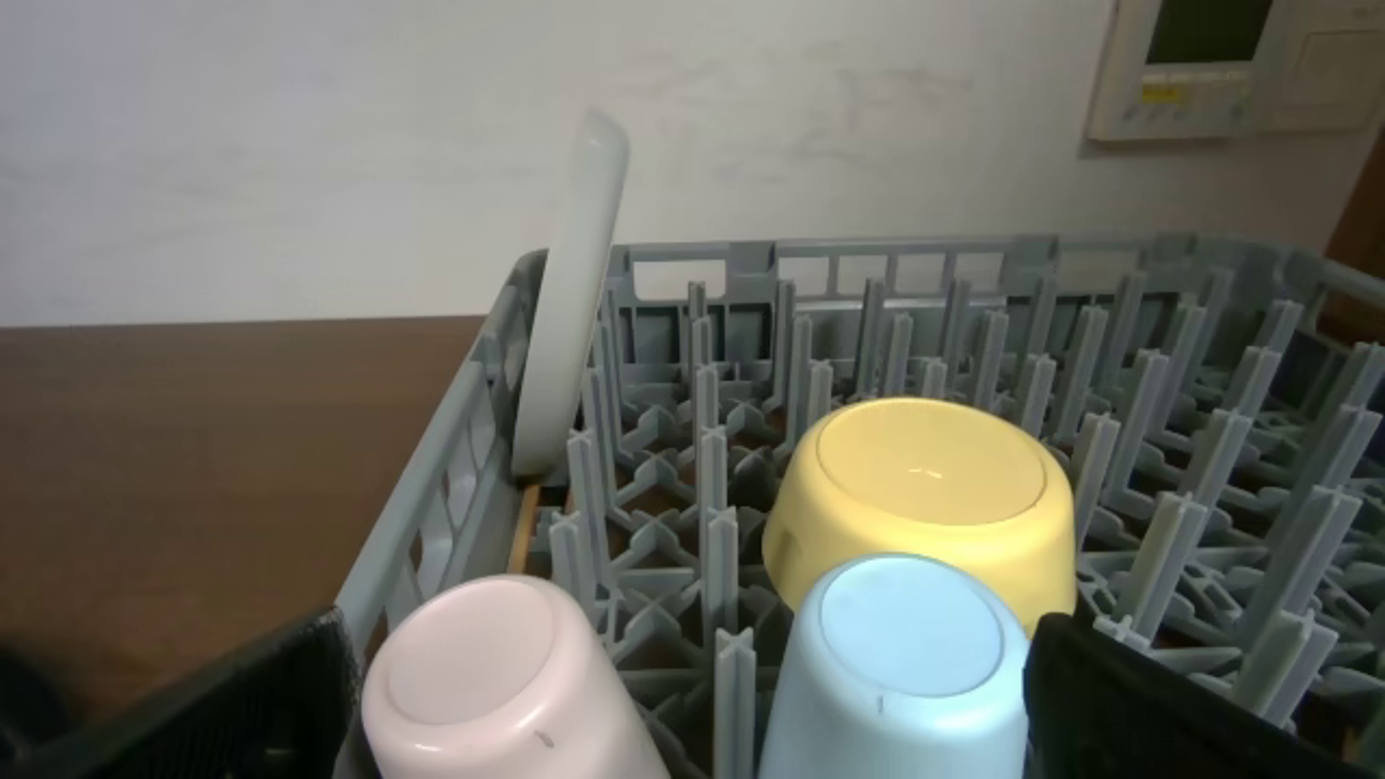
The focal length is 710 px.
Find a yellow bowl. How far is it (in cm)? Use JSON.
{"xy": [927, 487], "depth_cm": 24.3}
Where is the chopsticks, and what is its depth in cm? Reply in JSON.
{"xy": [522, 529], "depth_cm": 34.4}
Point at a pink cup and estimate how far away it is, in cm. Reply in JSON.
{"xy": [485, 682], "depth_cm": 16.6}
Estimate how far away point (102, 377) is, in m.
0.545
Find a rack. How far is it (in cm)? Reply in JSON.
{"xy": [433, 520], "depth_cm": 25.4}
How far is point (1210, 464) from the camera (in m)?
0.360
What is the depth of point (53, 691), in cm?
29.0
